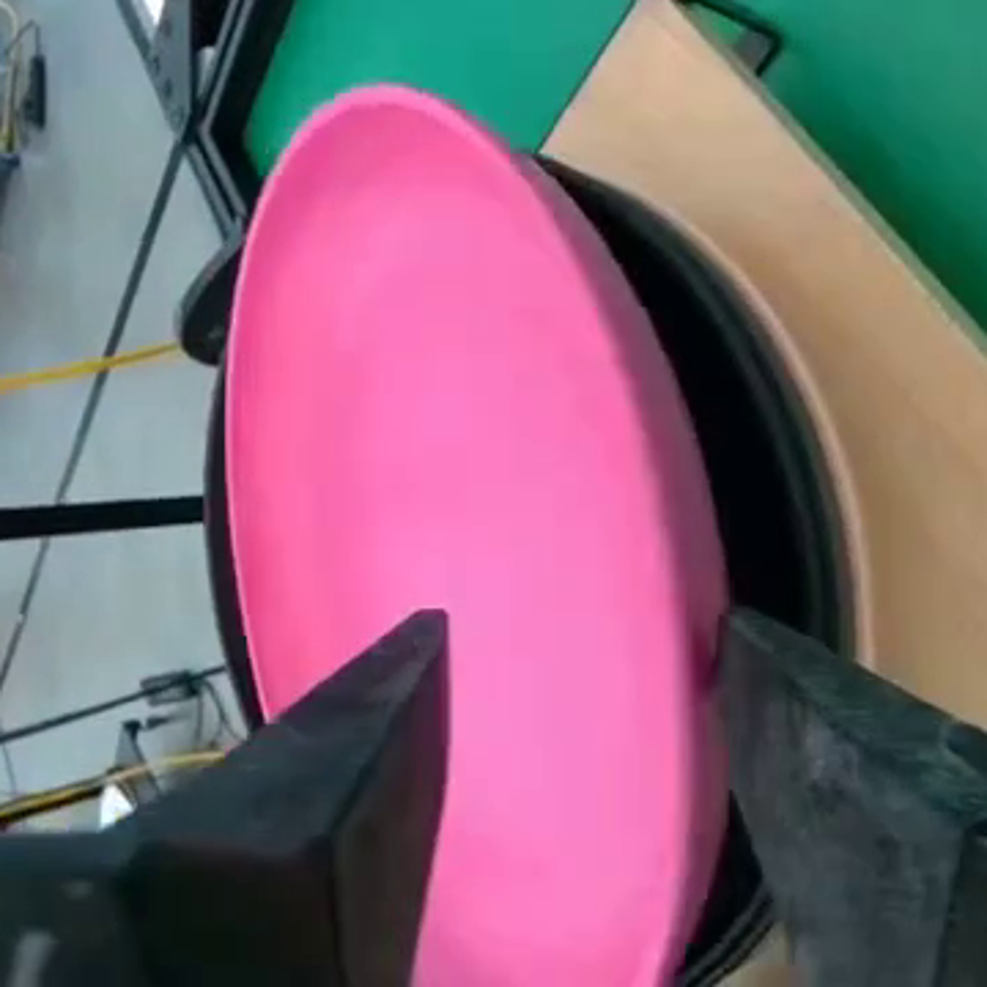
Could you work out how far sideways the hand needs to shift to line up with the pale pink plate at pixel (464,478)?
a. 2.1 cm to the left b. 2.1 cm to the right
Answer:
a.
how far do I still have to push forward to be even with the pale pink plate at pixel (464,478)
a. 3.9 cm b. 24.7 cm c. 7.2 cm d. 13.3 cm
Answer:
c.
